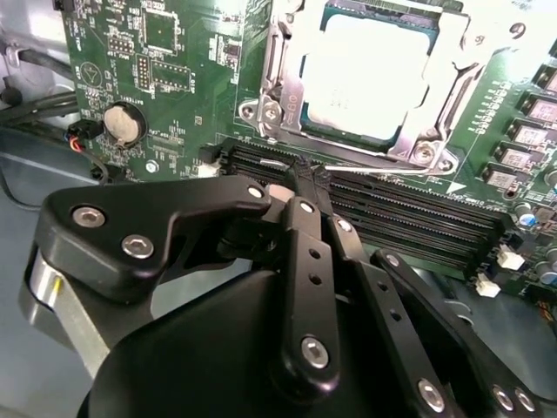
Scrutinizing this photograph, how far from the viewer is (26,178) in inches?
7.84

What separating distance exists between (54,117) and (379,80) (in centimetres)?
19.7

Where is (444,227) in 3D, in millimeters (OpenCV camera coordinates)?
(83, 10, 171)

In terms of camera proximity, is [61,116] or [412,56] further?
[61,116]

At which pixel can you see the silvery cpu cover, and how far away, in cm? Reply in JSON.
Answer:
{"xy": [448, 86], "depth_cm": 13.2}

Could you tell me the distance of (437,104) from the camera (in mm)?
136

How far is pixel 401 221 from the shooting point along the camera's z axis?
176 millimetres

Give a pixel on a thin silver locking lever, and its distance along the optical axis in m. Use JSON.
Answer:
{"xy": [370, 170], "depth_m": 0.165}

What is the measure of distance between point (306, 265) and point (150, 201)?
0.138 feet

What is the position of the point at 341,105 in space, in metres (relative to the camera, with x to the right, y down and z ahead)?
(0.027, -0.042, 0.144)

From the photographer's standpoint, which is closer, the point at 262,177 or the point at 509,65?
the point at 509,65

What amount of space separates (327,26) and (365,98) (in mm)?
31

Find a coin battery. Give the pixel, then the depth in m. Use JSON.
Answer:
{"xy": [124, 121], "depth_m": 0.178}

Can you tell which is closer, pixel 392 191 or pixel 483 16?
pixel 483 16

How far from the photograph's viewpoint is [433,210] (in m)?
0.169

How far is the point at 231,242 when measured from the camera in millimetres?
112

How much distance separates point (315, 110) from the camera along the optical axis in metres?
0.149

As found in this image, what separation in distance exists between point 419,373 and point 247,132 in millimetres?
131

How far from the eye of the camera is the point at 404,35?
0.125m

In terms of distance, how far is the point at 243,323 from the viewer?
72 millimetres
